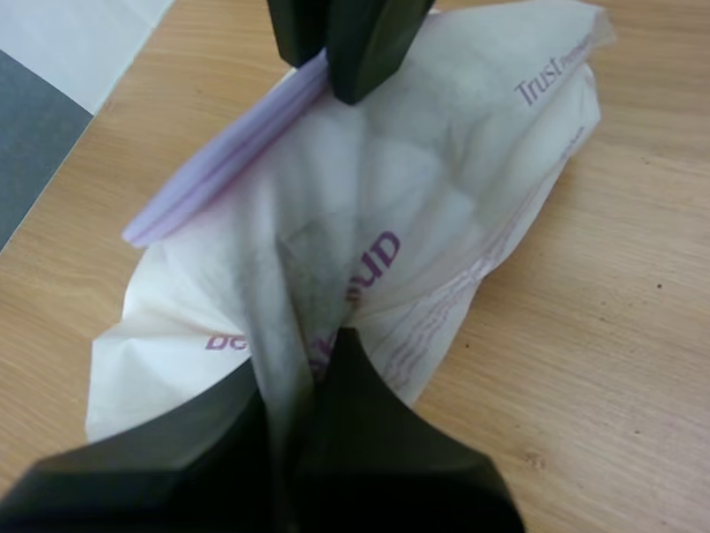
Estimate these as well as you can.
Find which of the lilac lid at x=221, y=170 and the surface at x=22, y=299 lies farther from the camera.
Answer: the surface at x=22, y=299
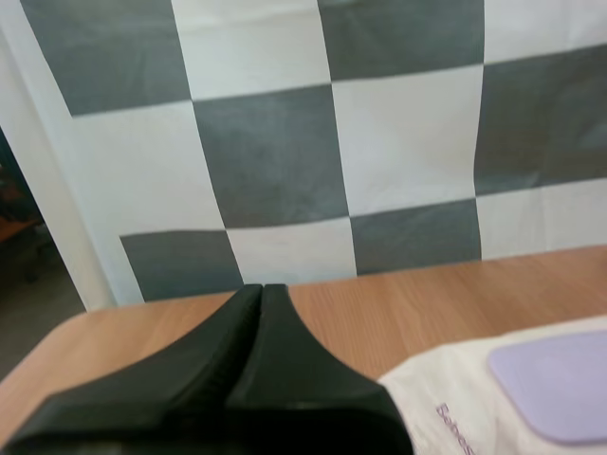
Find which of the surface at x=20, y=330 and the surface at x=104, y=324 lies farther from the camera.
Answer: the surface at x=20, y=330
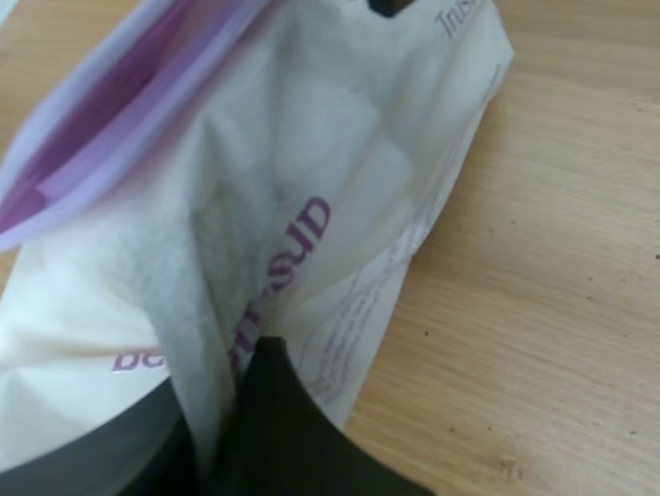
Find which of the surface at x=644, y=52 and the surface at x=485, y=399 lies farther from the camera.
Answer: the surface at x=644, y=52
